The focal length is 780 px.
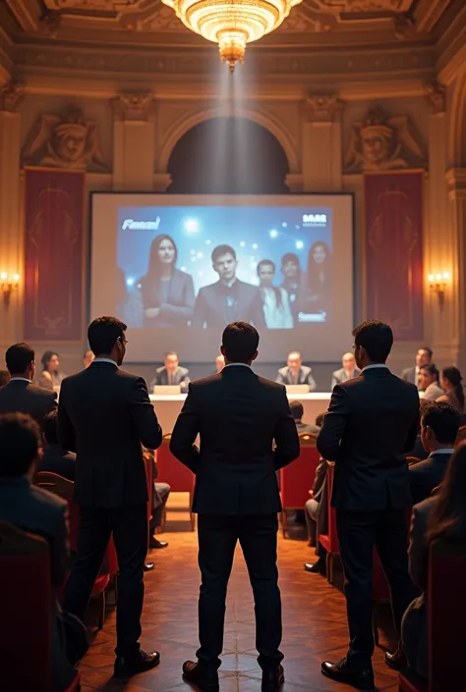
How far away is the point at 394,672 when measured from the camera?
334cm

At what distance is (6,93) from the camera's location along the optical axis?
34.0 feet

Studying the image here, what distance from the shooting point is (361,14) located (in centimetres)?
1002

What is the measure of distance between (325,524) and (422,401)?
1575 millimetres

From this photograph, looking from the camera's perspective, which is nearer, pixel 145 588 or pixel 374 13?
pixel 145 588

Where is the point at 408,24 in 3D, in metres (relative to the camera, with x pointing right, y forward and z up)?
(2.28, 10.08, 4.19)

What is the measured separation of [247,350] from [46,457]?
143 cm

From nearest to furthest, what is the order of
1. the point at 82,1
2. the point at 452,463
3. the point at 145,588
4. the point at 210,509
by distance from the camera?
the point at 452,463, the point at 210,509, the point at 145,588, the point at 82,1

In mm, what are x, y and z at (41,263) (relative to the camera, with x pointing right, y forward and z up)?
(-2609, 10578, 1127)

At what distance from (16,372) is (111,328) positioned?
56.5 inches

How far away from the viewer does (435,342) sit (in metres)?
10.3

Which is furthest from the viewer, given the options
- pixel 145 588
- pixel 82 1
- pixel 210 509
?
pixel 82 1

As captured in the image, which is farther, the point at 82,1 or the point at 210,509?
the point at 82,1

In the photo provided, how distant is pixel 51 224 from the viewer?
34.9 feet

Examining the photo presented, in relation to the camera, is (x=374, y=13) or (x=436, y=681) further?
(x=374, y=13)

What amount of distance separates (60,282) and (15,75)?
285 centimetres

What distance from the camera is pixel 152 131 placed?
35.6 ft

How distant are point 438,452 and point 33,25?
8.77 metres

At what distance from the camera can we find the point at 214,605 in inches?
121

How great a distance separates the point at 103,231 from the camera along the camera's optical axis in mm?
10602

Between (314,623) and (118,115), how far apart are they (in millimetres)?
8466

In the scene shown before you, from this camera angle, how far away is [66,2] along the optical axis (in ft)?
31.8

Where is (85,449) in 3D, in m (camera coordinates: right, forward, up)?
(-0.62, 3.24, -0.43)
